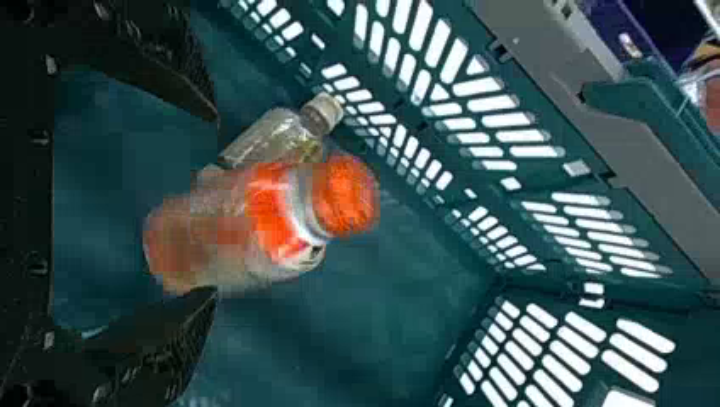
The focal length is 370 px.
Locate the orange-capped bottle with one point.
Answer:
(277, 216)

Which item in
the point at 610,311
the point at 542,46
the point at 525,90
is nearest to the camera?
the point at 542,46

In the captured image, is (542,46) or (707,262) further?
(707,262)

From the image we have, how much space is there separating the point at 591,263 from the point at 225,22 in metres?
0.364

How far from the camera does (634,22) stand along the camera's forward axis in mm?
1235

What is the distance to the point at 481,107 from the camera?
0.220m

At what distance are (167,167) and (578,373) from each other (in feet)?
1.163

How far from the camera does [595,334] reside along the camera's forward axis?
0.891 feet

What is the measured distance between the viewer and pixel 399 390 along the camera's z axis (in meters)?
0.360

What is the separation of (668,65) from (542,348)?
4.838 feet

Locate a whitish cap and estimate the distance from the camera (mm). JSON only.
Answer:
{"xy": [325, 111], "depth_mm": 310}

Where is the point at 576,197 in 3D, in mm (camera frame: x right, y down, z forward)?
(135, -3, 228)

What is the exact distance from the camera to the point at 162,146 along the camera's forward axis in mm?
307

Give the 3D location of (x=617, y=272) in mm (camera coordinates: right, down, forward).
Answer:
(182, 50, 259)

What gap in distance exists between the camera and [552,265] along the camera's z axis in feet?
1.013

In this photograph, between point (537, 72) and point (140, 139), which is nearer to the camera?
point (537, 72)

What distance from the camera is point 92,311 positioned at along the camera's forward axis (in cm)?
27.9

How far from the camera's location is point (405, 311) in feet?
1.213

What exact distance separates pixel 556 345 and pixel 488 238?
10.4cm
